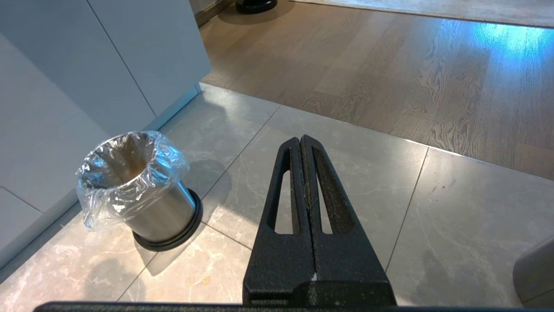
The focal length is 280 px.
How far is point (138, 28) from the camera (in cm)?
89.2
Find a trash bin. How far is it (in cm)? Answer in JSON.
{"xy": [139, 191], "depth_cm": 62.3}
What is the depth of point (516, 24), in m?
1.330
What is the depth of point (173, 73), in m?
1.060
